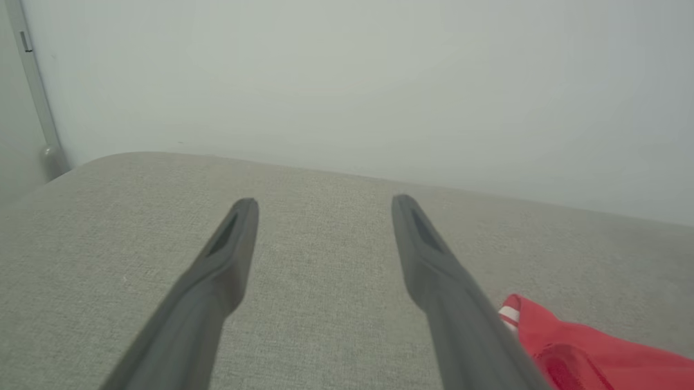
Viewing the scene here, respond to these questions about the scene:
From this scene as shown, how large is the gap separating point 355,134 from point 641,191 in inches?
22.54

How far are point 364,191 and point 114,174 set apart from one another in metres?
0.32

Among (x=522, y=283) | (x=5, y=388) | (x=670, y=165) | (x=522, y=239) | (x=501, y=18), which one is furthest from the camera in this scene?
(x=670, y=165)

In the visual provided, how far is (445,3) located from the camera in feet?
1.74

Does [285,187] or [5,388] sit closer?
[5,388]

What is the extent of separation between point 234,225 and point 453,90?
0.58m

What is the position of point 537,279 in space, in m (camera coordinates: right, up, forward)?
(0.180, -0.079, 0.324)

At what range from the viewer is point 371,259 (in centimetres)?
32.0

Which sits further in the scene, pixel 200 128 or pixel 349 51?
pixel 200 128

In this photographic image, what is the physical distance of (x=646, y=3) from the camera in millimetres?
505

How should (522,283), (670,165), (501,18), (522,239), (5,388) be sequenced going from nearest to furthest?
(5,388) < (522,283) < (522,239) < (501,18) < (670,165)

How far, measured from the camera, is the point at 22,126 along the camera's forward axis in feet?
2.06

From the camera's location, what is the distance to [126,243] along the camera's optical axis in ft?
0.99

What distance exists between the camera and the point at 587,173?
648 mm

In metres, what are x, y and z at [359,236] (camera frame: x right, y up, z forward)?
(0.012, -0.041, 0.350)

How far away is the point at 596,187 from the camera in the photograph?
0.66m

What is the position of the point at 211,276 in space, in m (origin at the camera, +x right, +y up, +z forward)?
(-0.029, -0.018, 0.074)

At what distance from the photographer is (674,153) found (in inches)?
24.22

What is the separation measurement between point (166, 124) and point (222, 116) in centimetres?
12.6

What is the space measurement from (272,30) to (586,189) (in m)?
0.66

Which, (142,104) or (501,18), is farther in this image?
(142,104)

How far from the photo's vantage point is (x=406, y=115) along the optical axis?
622 millimetres

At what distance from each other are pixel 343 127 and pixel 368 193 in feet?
0.79
